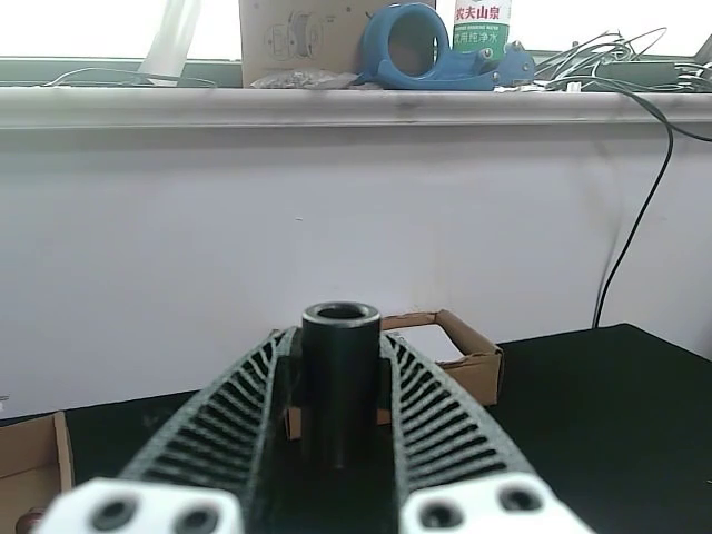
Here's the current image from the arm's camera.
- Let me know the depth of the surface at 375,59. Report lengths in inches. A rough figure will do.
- That's 16 in.
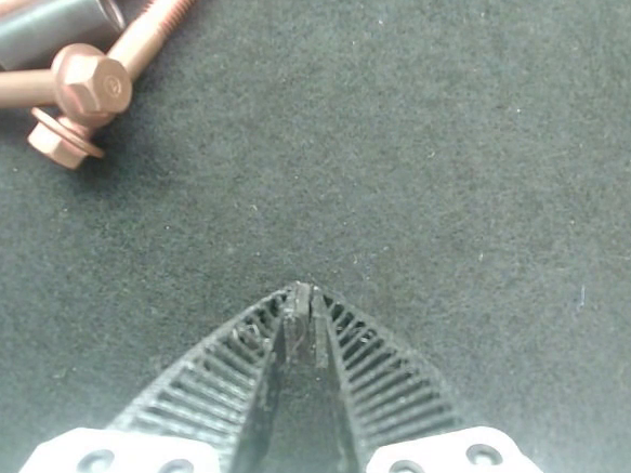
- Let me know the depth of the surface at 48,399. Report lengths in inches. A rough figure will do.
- That's 6 in.
